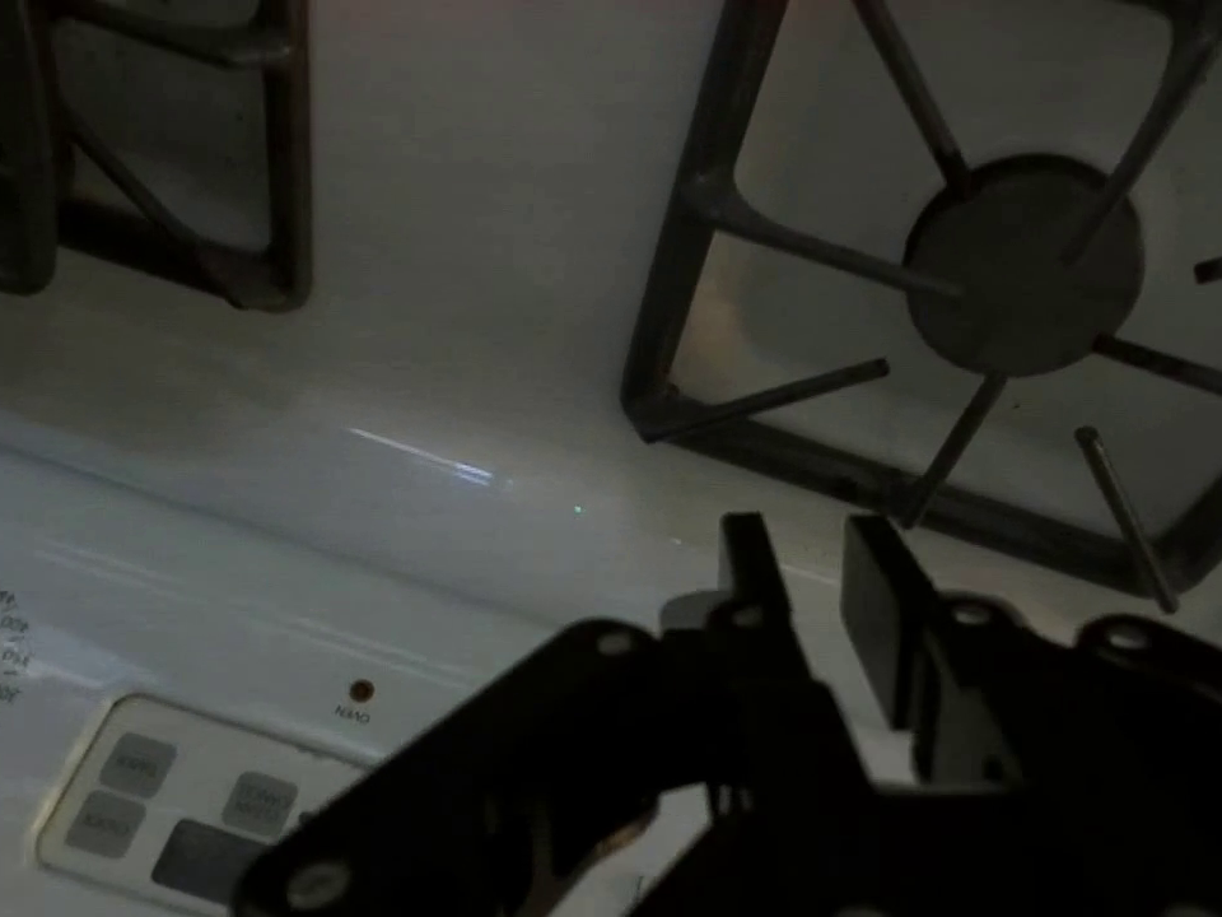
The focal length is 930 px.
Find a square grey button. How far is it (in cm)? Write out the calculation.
Location: (106, 823)
Edge pixels: (76, 815), (134, 834)
Apparent size = √((134 − 76)² + (834 − 815)²) = 61 px
Actual size ≈ 1.8 cm
Distance from the camera = focal length × actual size / apparent size = 930 × 1.8 / 61 = 27.4 cm
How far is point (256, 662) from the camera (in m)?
0.310
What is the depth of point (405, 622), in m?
0.325
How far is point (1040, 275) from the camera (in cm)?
32.5
